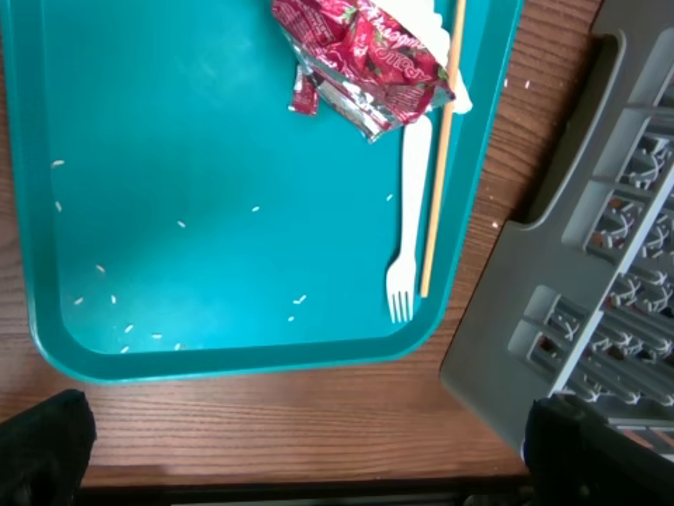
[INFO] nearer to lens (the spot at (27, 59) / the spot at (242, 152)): The spot at (27, 59)
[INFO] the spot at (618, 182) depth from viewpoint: 12.9 in
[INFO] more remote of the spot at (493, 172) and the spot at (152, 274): The spot at (493, 172)
